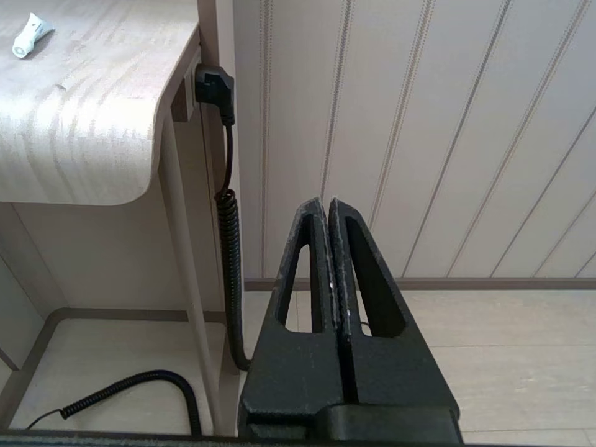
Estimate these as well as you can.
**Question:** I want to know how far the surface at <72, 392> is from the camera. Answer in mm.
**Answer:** The surface at <72, 392> sits about 832 mm away.

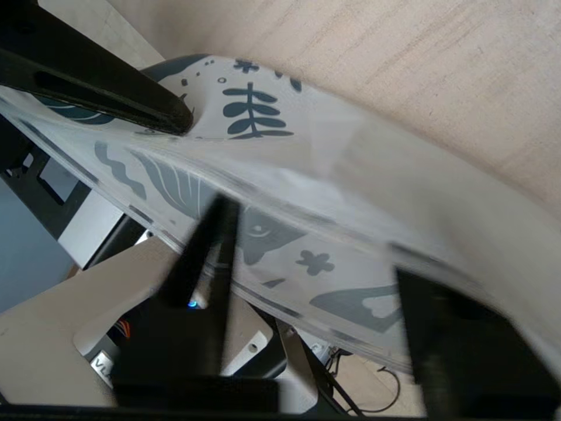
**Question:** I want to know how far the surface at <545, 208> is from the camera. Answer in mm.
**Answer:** The surface at <545, 208> sits about 161 mm away.

